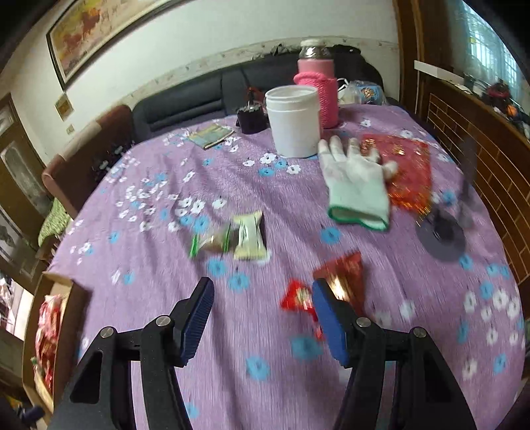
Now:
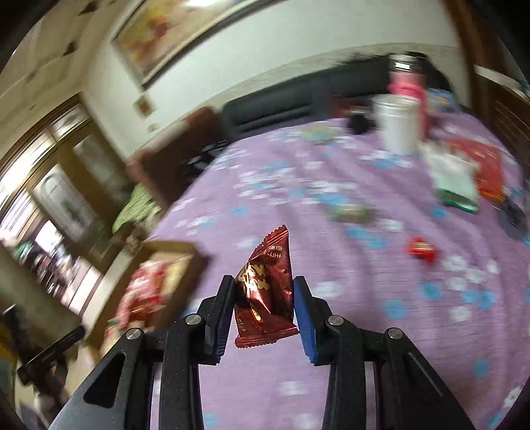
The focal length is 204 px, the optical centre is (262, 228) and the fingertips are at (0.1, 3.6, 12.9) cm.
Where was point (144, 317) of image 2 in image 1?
[50, 357]
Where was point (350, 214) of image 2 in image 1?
[210, 243]
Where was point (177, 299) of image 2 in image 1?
[67, 339]
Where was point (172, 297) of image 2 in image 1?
[60, 339]
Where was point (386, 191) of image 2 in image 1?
[260, 208]
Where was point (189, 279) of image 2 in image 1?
[72, 319]
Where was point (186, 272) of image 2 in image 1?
[65, 312]
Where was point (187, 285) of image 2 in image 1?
[72, 324]
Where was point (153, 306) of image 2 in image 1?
[55, 345]
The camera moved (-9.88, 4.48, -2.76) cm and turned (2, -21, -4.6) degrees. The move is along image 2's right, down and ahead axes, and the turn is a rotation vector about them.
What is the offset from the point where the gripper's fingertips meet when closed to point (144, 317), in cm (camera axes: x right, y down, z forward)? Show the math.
Same point in image 1: (50, 357)
Lens distortion: too large to triangulate
Estimated depth ≈ 26.9 cm
Right of the camera ≈ -19.1 cm
Down from the camera ≈ 14.4 cm
Offset = (right, down, depth) − fingertips = (-19.1, 14.4, 26.9) − (0.1, 3.6, 12.9) = (-19.2, 10.8, 14.0) cm
Would the fingertips close on that exact spot? no
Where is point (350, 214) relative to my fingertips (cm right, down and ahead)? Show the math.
Same point in image 1: (210, 243)
Lens distortion: too large to triangulate
Estimated depth ≈ 25.6 cm
Right of the camera ≈ 11.9 cm
Down from the camera ≈ -1.8 cm
Offset = (right, down, depth) − fingertips = (11.9, -1.8, 25.6) − (0.1, 3.6, 12.9) = (11.8, -5.4, 12.7) cm
Would the fingertips close on that exact spot? no
